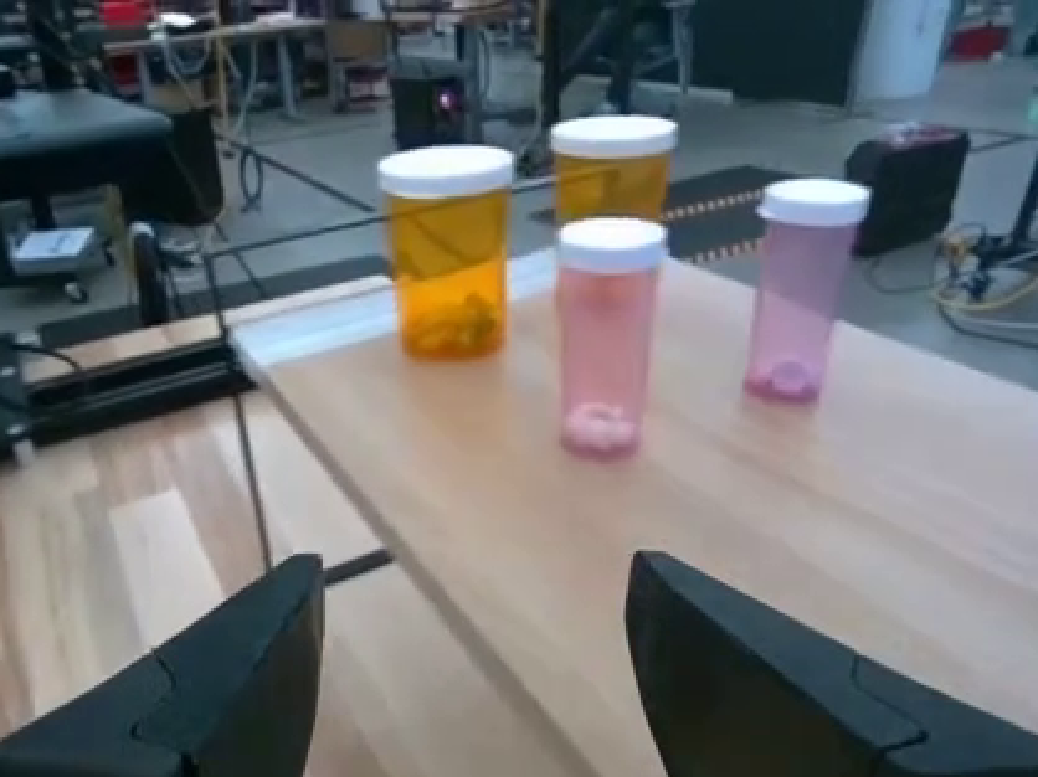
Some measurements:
**Question:** What depth would a depth sensor at the camera report for the white cap at pixel [808, 202]? (Unit: mm) Number only.
**Answer:** 218

**Question:** Next: overall length of the pink bottle at pixel [609, 247]. (Unit: mm) Number only.
**Answer:** 65

**Question:** How wide do my fingers need to spread to hold the pink bottle at pixel [609, 247]? (Unit: mm) Number only.
**Answer:** 24

